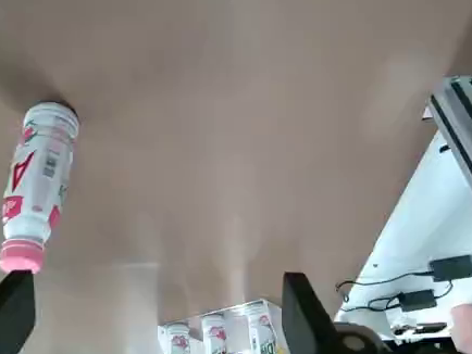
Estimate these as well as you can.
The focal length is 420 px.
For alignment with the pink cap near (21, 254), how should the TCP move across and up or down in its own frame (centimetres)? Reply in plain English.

Aligning the claw with the pink cap near (21, 254) in the gripper frame takes 15.2 cm left and 9.0 cm down.

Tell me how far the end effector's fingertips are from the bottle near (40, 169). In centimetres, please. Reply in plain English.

The Euclidean distance from the gripper fingertips to the bottle near (40, 169) is 33.1 cm.

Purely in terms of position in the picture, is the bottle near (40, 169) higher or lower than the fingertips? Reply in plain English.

The bottle near (40, 169) is higher in the picture.

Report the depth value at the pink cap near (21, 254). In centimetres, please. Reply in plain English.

Measured from the camera, the pink cap near (21, 254) is 40.3 cm away.

